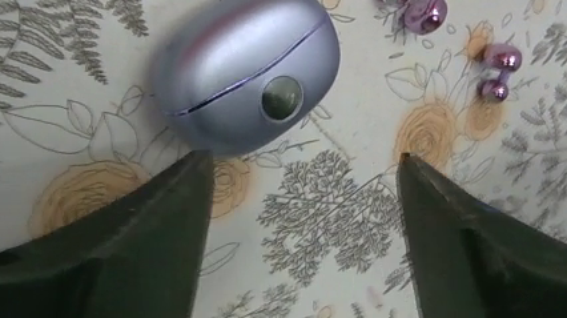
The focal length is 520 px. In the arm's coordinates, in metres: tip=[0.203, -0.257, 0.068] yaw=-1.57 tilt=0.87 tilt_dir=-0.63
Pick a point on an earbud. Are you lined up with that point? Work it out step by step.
Earbud: at (423, 12)
Spot straight below the gripper: (262, 146)
Error right in the picture ≈ 0.079 m
Error up in the picture ≈ 0.041 m
Picture right, in the arm's axes = (cos(yaw), sin(yaw)) = (cos(-1.57), sin(-1.57)) = (0.001, -1.000)
Picture up, in the arm's axes = (-sin(yaw), cos(yaw)) = (1.000, 0.001)
Move = error right × picture right + error up × picture up = 0.079 × (0.001, -1.000) + 0.041 × (1.000, 0.001) = (0.041, -0.079) m
Target = tip + move = (0.203, -0.257) + (0.041, -0.079) = (0.244, -0.336) m
Length of the move = √(0.041² + (-0.079)²) = 0.089 m
Lined up (within 0.02 m)? 0.089 ≥ 0.02, so no
